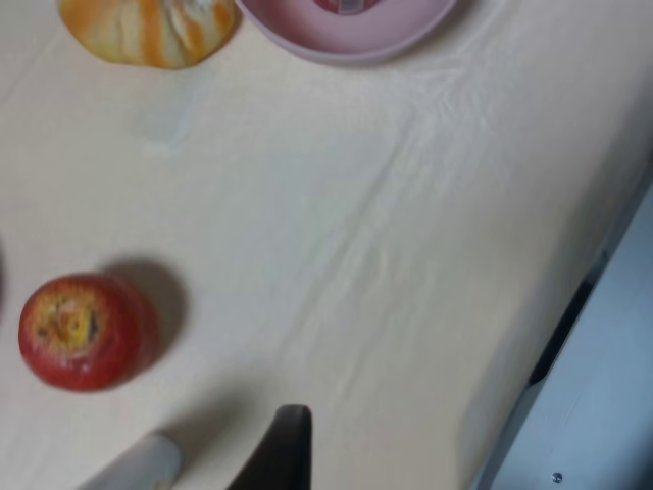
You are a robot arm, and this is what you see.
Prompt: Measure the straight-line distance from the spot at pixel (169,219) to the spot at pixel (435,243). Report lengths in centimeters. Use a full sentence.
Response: In the real scene, the spot at pixel (169,219) and the spot at pixel (435,243) are separated by 17.9 centimeters, point to point.

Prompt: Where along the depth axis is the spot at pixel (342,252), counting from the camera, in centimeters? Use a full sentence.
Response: The spot at pixel (342,252) appears at a camera distance of 41.4 centimeters.

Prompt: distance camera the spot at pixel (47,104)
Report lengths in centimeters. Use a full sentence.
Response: The spot at pixel (47,104) appears at a camera distance of 42.2 centimeters.

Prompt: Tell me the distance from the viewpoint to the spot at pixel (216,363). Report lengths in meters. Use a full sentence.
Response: The spot at pixel (216,363) has a depth from the camera of 0.410 meters.

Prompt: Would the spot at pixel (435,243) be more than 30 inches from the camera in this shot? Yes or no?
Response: no

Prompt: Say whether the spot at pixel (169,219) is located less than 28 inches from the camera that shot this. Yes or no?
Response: yes

